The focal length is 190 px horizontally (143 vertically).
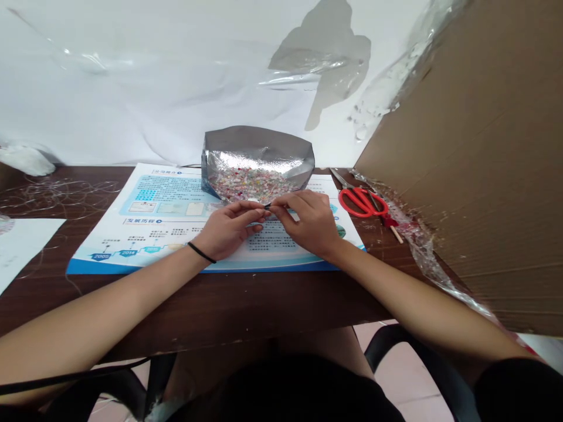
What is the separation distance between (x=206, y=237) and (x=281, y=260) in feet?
0.392

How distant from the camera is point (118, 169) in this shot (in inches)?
16.27

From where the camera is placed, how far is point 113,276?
229 millimetres

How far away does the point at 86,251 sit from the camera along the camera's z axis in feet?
0.793

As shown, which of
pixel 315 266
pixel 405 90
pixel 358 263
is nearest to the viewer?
pixel 358 263

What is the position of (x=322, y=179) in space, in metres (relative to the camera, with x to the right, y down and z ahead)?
(0.093, -0.097, 0.438)

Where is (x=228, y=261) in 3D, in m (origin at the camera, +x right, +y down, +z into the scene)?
(-0.076, 0.097, 0.263)

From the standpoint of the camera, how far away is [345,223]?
35.5 centimetres

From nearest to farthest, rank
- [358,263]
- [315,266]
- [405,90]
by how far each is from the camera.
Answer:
[358,263] → [315,266] → [405,90]

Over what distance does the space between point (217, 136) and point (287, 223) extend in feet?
0.863

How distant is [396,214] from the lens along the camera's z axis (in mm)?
394

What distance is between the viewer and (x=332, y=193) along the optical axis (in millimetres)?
409

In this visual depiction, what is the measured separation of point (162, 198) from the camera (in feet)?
1.078

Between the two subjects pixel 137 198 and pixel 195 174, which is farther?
pixel 195 174

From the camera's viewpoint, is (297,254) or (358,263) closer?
(358,263)

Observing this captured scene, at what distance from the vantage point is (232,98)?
11.45 inches

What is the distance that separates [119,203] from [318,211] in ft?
1.077

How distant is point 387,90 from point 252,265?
16.77 inches

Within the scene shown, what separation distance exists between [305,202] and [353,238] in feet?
0.526

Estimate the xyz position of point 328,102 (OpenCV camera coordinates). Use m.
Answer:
(0.078, -0.244, 0.324)

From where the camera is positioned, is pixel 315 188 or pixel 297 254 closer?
pixel 297 254

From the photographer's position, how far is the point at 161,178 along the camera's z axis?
1.173 feet

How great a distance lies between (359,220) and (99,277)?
0.416m
